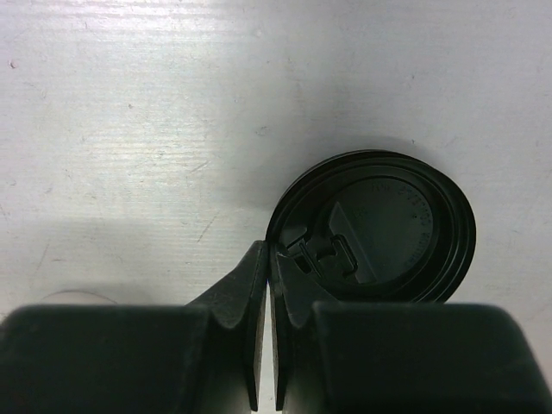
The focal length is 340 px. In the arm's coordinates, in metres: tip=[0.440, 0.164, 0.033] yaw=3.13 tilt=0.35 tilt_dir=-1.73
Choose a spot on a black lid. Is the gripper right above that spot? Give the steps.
Black lid: pixel (373, 223)
Where the gripper would land: (265, 219)
Error right in the image: about 0.048 m
Error up in the image: about 0.007 m
Image right, in the arm's axes = (cos(yaw), sin(yaw)) = (cos(3.13), sin(3.13)) = (-1.000, 0.012)
Image up, in the arm's axes = (-sin(yaw), cos(yaw)) = (-0.012, -1.000)
Move = error right * image right + error up * image up = 0.048 * (-1.000, 0.012) + 0.007 * (-0.012, -1.000) = (-0.048, -0.006) m
New position = tip + move = (0.440, 0.164) + (-0.048, -0.006) = (0.392, 0.158) m
Length of the move = sqrt((-0.048)^2 + (-0.006)^2) = 0.048 m
Lined up (within 0.02 m)? 0.048 >= 0.02, so no
